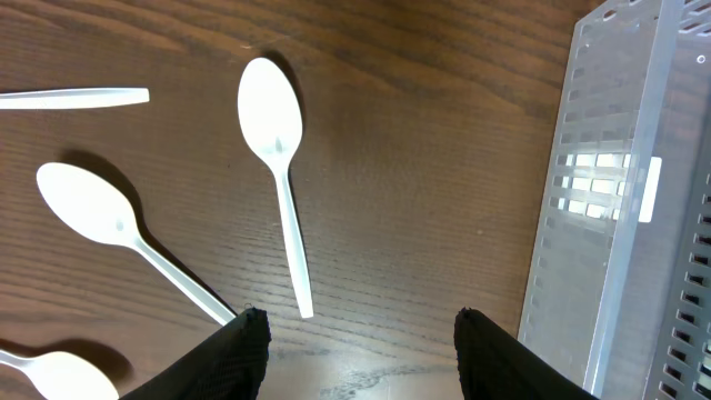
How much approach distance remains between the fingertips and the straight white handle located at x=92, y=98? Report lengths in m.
Around 0.156 meters.
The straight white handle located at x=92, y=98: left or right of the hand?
Left.
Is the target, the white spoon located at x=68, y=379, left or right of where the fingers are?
Left.
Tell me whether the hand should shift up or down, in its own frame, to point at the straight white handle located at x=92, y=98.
Up.
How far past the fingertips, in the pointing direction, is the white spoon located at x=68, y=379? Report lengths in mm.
Around 91 millimeters.
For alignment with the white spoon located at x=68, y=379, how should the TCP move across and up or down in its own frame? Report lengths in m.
Left 0.195 meters, down 0.141 meters.
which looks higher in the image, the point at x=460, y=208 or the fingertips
The point at x=460, y=208.
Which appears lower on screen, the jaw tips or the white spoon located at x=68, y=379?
The white spoon located at x=68, y=379.
